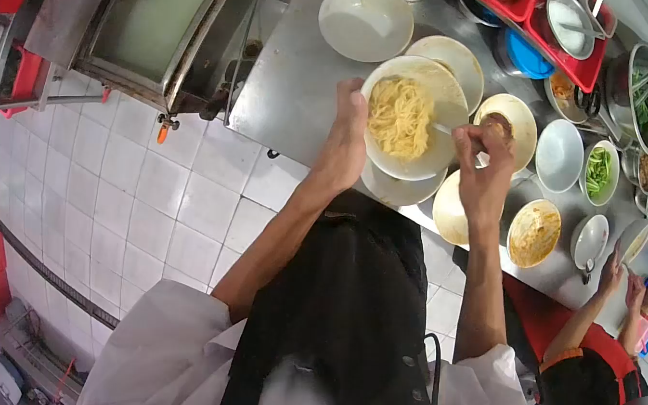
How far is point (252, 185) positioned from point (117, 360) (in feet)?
4.14

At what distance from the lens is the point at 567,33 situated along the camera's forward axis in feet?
0.94

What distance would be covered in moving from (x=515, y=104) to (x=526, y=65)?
0.09 m

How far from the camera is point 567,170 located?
1.664ft

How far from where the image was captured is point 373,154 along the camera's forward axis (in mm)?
347

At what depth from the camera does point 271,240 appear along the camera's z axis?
340 millimetres

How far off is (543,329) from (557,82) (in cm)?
67.8

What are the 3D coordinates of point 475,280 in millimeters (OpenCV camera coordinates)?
(192, 98, 332)

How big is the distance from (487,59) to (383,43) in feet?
0.74

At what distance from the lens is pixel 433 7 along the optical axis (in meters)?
0.49

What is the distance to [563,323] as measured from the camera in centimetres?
59.6

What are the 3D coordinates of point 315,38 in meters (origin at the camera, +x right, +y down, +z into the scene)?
(-0.017, -0.298, 0.480)

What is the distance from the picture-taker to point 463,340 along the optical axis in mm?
353

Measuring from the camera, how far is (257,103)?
51.0cm

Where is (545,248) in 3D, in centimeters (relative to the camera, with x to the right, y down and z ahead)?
(50.9, 10.0, 53.9)

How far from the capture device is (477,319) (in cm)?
32.7

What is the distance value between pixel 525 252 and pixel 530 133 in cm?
26.9

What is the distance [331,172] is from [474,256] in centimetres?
20.6
